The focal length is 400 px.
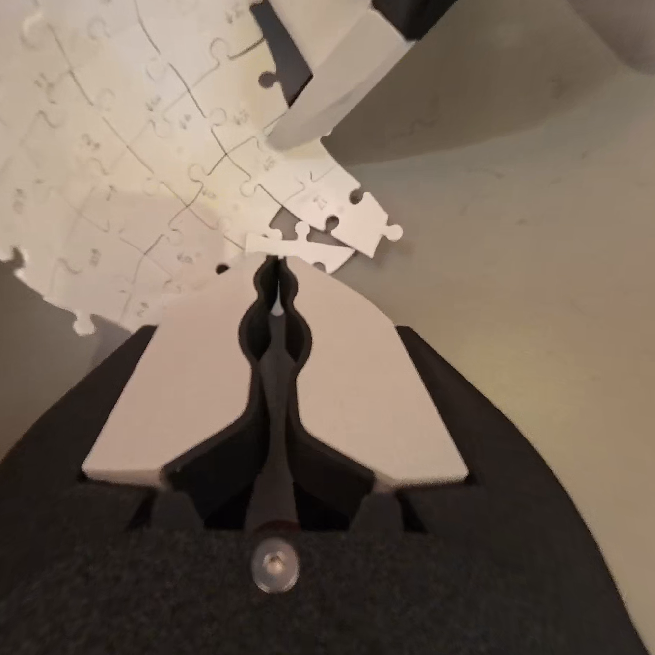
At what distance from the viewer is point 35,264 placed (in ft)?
0.305

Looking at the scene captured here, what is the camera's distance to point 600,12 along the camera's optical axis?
0.496ft

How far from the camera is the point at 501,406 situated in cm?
15.2

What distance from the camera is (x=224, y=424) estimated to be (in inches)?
2.79

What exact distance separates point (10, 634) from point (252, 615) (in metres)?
0.026

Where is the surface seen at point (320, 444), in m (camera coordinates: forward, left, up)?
(0.071, 0.002, -0.020)

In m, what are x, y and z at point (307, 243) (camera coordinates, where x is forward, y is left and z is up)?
(0.150, 0.009, 0.033)

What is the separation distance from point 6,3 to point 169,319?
0.074 meters

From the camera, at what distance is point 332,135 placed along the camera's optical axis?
0.151 metres

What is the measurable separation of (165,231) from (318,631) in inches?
4.63

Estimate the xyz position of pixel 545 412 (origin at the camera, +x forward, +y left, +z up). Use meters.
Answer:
(0.152, -0.074, -0.028)

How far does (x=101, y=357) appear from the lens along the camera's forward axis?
15.1 centimetres

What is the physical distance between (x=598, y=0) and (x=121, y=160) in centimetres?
18.4

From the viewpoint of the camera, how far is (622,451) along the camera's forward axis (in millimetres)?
152

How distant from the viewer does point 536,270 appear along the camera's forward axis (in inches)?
5.99

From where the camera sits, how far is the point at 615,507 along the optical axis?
152 millimetres
